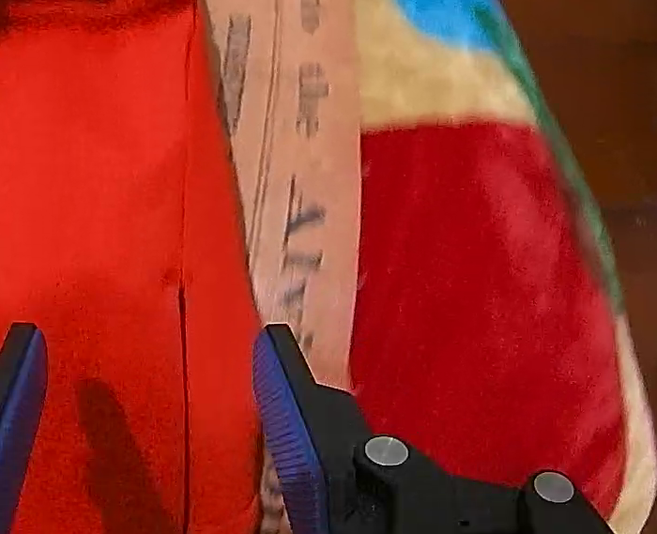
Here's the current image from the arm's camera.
Distance from camera: which is greater, point column 329, row 479 or point column 414, row 378?
(A) point column 414, row 378 (B) point column 329, row 479
Answer: (A)
How far off is point column 43, row 3 from point column 414, row 378?
(A) 0.468m (B) 0.754m (C) 0.290m (D) 0.180m
Answer: (D)
Measure how far point column 218, row 380 and point column 42, row 244 are from each other.
(A) 0.010m (B) 0.018m (C) 0.033m (D) 0.061m
Answer: (D)
So how far away from us is point column 327, row 59 in this picture?
(A) 0.154m (B) 0.431m (C) 0.306m (D) 0.217m
Answer: (D)
Guess how far point column 42, row 244 is from the lens.
(A) 0.047m (B) 0.253m (C) 0.144m (D) 0.082m
Answer: (C)
